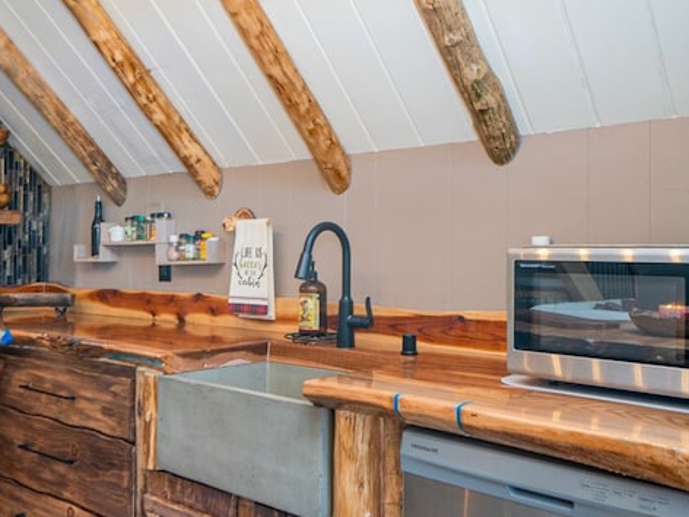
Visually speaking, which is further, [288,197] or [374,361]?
[288,197]

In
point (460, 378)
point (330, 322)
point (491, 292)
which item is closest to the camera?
point (460, 378)

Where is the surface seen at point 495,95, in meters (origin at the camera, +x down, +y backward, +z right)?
(-0.47, -1.99, 0.43)

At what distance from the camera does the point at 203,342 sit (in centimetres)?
241

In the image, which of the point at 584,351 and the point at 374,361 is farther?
the point at 374,361

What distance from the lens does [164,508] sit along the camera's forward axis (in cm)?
202

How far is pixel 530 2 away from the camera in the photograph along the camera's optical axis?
1.81 meters

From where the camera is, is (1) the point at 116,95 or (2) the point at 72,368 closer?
(2) the point at 72,368

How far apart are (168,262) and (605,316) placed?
1995mm

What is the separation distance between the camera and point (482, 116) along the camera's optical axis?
2.01 m

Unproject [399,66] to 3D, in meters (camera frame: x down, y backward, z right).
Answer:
(-0.60, -2.15, 0.17)

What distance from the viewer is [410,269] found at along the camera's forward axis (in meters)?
2.35

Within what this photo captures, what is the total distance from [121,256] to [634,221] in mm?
2385

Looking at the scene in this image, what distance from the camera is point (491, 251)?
7.10ft

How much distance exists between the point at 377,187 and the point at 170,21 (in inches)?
37.7

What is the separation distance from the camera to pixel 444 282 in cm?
227

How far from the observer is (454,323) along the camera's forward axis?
2235 mm

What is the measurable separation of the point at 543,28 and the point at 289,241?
1246 mm

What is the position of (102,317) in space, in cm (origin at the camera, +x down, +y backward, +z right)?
(29, -334, -120)

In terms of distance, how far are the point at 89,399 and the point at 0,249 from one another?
1641mm

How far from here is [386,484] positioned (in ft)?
5.29

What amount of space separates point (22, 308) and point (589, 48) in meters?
2.92

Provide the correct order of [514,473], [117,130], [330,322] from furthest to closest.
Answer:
[117,130]
[330,322]
[514,473]
